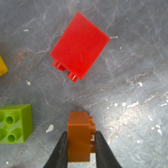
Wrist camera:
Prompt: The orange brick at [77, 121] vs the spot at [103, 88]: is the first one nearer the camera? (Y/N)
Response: Y

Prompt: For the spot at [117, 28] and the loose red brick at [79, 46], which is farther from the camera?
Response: spot at [117, 28]

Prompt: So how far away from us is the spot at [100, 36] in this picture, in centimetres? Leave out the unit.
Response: 8

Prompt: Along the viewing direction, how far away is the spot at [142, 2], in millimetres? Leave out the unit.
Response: 107

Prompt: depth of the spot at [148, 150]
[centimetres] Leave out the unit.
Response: 12

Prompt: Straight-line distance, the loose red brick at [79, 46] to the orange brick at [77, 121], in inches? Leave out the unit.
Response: 2

